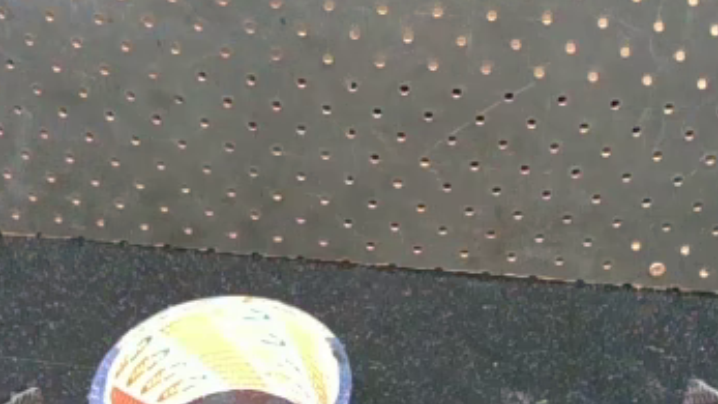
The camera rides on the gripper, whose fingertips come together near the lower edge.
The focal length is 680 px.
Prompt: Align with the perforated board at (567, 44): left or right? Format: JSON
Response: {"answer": "right"}

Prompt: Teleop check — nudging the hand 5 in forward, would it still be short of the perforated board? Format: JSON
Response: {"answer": true}

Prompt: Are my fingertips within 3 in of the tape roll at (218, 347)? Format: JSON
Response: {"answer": false}

